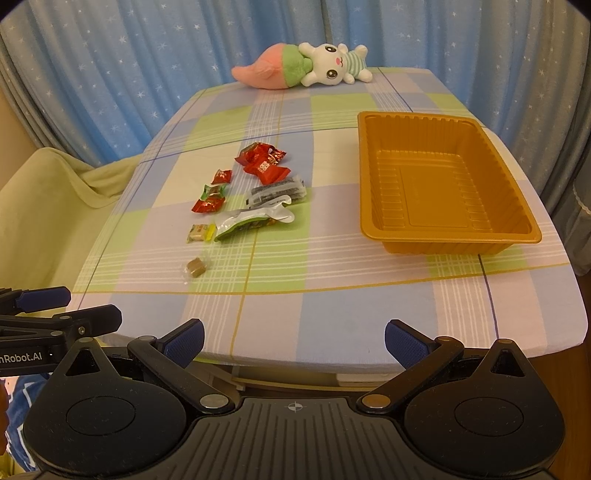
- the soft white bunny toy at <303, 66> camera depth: 593 mm
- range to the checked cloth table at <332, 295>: 303 mm
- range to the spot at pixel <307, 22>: 620 mm
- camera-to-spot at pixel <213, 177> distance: 476 mm
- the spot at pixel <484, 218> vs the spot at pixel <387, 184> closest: the spot at pixel <484, 218>
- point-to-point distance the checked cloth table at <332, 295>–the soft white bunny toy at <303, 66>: 605 mm
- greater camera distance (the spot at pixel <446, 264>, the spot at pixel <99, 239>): the spot at pixel <99, 239>
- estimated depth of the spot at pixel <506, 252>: 284 mm
